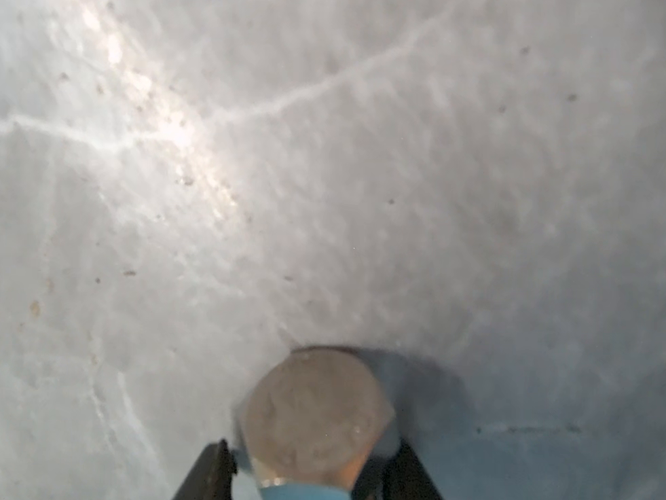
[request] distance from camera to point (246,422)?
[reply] I'd estimate 8.0 centimeters.
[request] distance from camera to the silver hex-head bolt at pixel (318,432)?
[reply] I'd estimate 7.6 centimeters.
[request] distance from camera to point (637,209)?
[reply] I'd estimate 7.0 centimeters.
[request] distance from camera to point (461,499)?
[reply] I'd estimate 10.4 centimeters.
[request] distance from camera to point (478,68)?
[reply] I'd estimate 6.2 centimeters.
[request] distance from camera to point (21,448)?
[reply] I'd estimate 11.5 centimeters.
